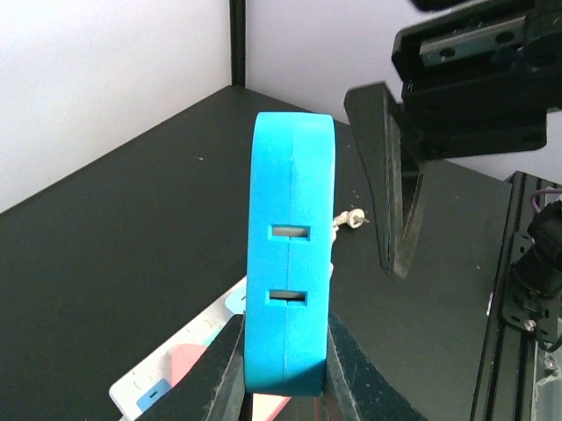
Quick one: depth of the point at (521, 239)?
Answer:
22.8 inches
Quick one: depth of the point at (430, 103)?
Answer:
6.2 inches
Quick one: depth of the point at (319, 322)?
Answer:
2.8 inches
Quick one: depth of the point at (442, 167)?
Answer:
28.7 inches
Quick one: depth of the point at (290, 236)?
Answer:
2.9 inches
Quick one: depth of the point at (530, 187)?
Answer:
27.5 inches
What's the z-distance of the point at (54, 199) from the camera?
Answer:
22.7 inches
